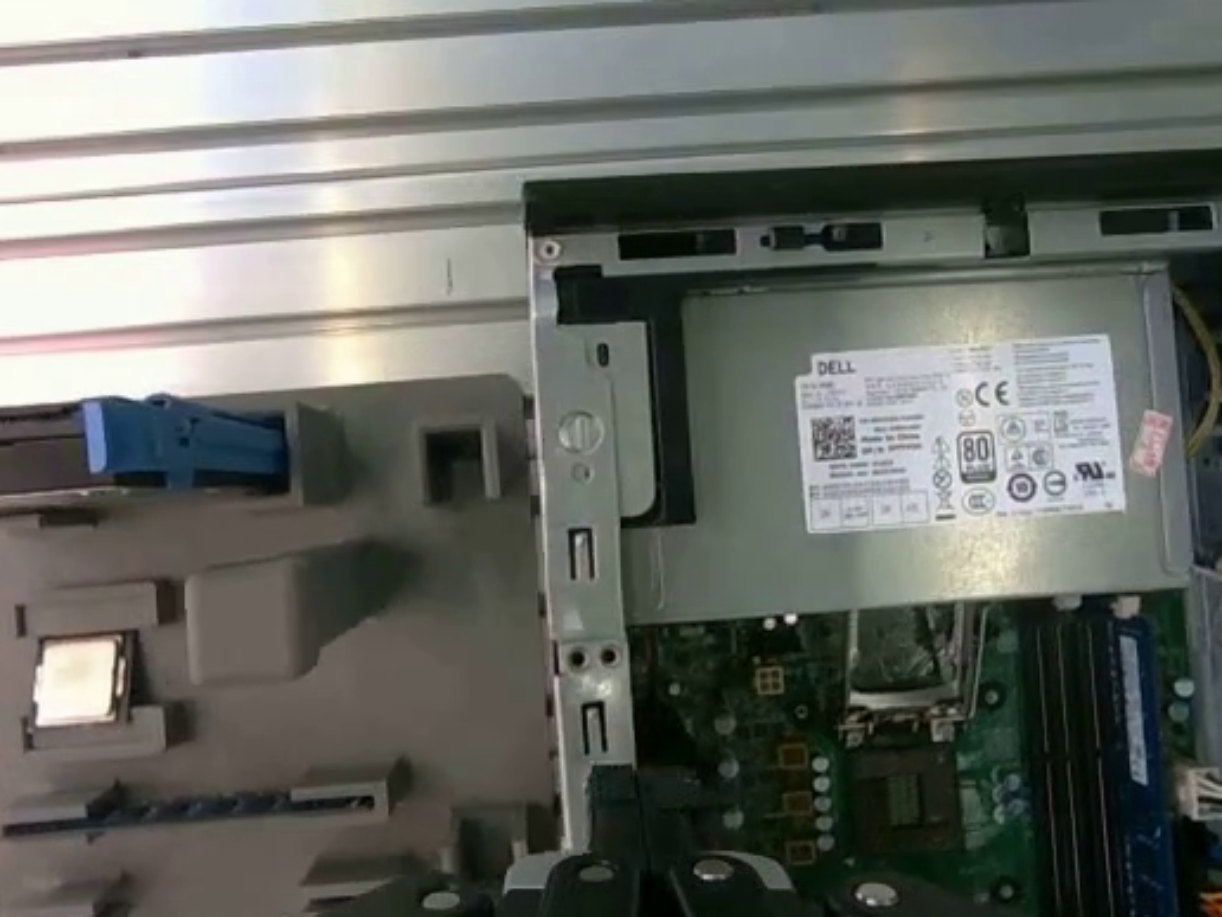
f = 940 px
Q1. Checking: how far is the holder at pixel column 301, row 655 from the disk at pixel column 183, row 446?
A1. Looks like 6.4 cm.

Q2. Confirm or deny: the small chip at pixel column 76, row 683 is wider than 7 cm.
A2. no

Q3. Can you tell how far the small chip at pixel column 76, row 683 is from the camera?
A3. 35.5 cm.

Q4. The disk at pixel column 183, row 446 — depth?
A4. Somewhere near 24.6 cm.

